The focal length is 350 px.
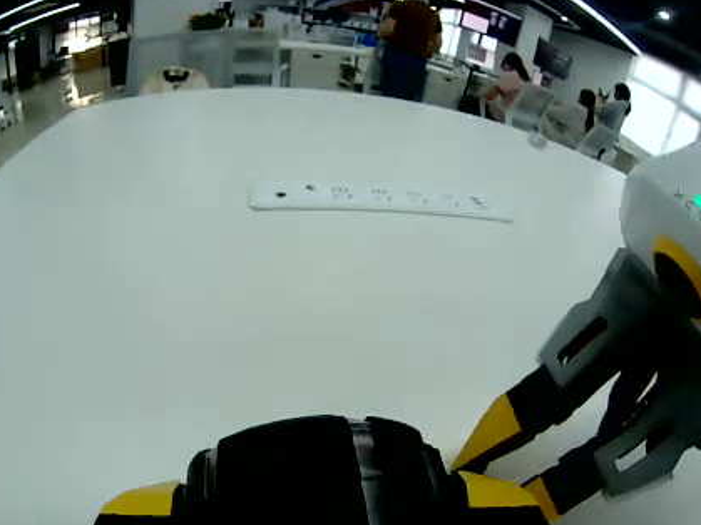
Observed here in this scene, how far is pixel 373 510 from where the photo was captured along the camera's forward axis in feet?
0.21

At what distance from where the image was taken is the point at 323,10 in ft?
15.82

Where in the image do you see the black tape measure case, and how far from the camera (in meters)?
(322,479), 0.068 meters

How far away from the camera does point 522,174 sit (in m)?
0.57

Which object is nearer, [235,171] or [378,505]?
[378,505]

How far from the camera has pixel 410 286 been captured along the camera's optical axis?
262mm

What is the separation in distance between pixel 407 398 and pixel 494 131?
84.2 centimetres

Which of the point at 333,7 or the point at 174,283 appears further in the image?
the point at 333,7

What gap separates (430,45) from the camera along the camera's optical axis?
7.520ft

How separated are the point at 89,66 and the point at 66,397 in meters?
6.21

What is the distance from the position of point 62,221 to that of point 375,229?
0.30m

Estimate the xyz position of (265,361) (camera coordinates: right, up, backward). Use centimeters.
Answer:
(-4.8, -5.5, -18.9)

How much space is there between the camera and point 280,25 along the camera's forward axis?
4325 millimetres

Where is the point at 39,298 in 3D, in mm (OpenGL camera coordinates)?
(-229, -17, -187)

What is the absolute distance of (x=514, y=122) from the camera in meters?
2.58

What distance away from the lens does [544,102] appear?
2.53 metres

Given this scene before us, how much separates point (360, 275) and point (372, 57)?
117.78 inches

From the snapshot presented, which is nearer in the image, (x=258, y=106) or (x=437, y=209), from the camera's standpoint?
(x=437, y=209)
